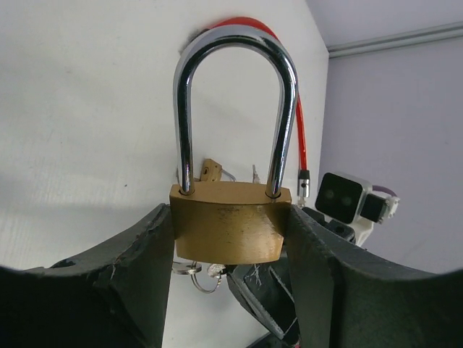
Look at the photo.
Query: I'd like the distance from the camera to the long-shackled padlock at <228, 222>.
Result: Depth: 0.129 m.
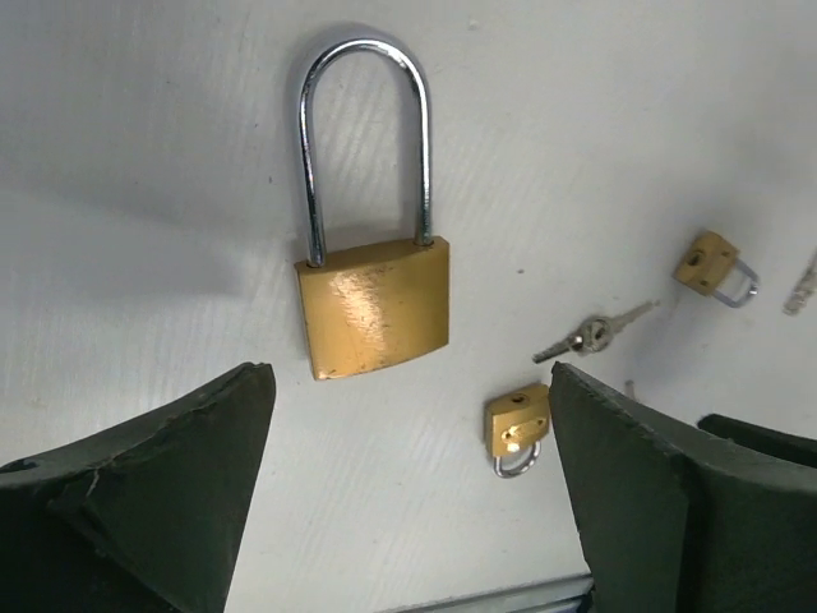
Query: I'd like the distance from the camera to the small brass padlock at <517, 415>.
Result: Depth: 0.251 m.
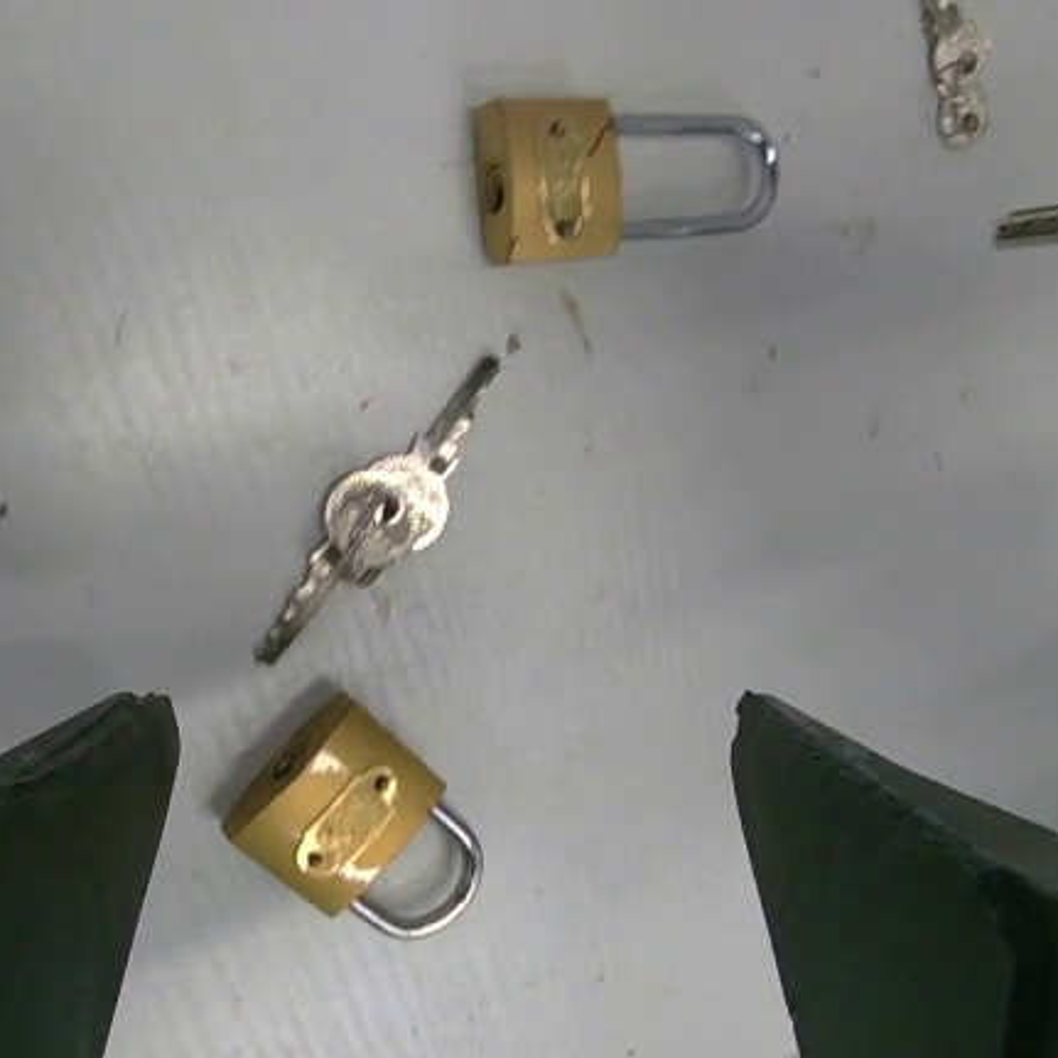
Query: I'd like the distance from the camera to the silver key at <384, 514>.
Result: Depth: 0.192 m.
